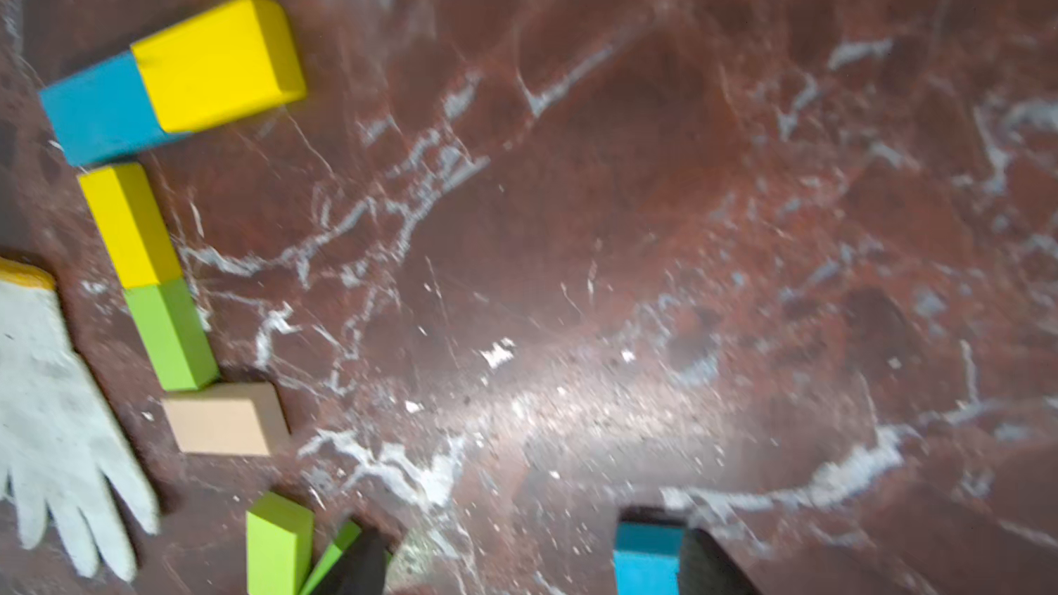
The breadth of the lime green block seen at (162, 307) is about 2.8 centimetres.
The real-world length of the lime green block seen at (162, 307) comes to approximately 5.0 centimetres.
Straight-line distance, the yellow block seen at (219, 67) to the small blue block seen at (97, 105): 6.7 centimetres.
